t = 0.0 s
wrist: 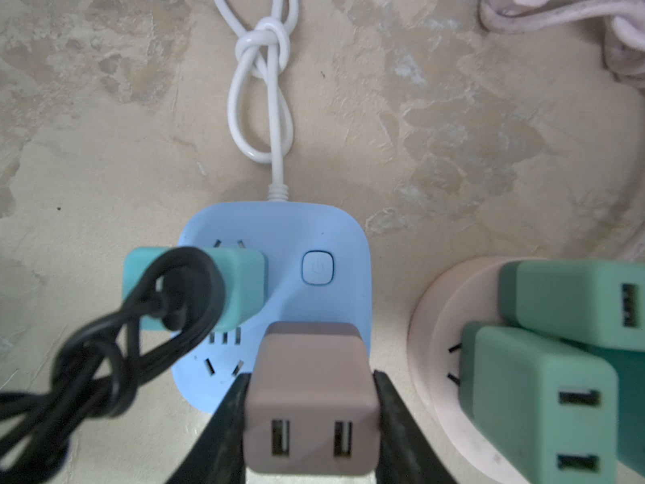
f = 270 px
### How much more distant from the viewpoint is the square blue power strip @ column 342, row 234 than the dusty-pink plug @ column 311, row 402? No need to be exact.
About 48 millimeters.

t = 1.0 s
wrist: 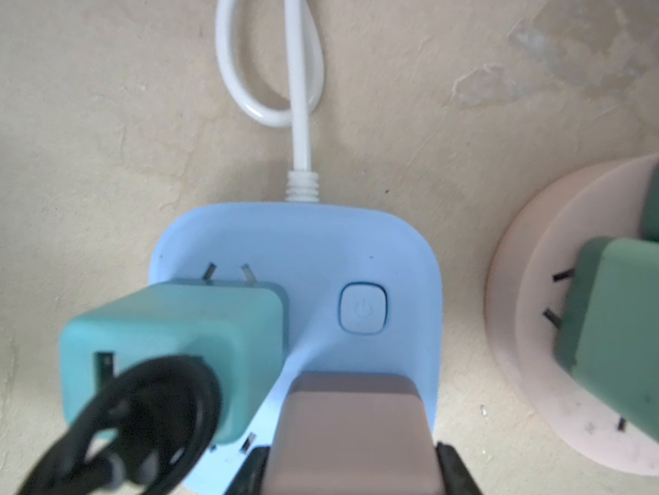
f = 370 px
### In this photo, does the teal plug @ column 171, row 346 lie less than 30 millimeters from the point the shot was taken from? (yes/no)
No.

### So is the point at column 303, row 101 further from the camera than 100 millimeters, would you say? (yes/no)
Yes.

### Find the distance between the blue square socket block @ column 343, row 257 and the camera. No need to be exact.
About 117 millimeters.

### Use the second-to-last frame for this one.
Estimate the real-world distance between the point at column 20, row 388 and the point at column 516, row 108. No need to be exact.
About 338 millimeters.

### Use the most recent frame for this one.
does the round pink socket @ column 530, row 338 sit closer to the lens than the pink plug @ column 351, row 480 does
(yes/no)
No.

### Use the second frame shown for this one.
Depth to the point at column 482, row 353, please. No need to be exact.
About 147 millimeters.

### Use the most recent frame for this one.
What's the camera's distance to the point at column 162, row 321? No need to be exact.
About 82 millimeters.

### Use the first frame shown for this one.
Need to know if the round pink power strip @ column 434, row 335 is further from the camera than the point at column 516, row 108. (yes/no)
No.

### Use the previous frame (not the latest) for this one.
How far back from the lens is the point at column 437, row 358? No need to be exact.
About 132 millimeters.

